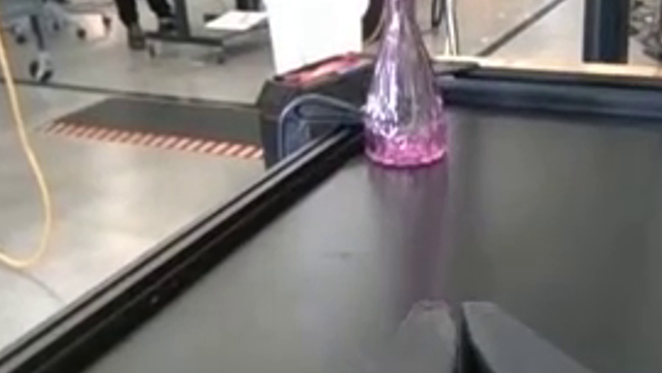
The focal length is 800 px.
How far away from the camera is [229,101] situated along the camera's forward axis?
12.284 feet

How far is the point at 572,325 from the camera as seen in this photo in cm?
41.5

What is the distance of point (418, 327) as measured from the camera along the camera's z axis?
0.308 feet

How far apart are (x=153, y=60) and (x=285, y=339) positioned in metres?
4.296

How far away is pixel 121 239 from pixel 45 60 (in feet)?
7.516

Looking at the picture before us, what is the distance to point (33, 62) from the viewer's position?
4559mm

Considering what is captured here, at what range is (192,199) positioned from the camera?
107.98 inches

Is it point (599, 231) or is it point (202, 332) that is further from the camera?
point (599, 231)

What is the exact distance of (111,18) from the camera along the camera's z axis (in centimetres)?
531.8

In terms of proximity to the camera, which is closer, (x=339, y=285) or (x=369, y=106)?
(x=339, y=285)

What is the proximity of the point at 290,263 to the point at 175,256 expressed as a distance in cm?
7.1

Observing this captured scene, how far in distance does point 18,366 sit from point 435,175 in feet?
1.105

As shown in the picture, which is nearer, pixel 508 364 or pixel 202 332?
pixel 508 364

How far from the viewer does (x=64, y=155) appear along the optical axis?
3259mm

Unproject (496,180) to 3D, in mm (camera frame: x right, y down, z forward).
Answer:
(127, -5, 600)

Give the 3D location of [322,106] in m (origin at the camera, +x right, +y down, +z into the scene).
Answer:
(-0.006, -0.069, 0.692)

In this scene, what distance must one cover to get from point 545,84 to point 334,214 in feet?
1.042

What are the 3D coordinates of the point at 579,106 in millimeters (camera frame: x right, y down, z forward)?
(234, -75, 730)

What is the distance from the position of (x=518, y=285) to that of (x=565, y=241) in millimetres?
65

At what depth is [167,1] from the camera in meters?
4.655

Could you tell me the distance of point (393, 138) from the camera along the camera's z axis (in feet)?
2.021

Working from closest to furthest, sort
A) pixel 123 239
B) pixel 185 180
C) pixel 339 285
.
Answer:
pixel 339 285
pixel 123 239
pixel 185 180

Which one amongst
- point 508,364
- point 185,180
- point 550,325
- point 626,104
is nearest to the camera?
point 508,364
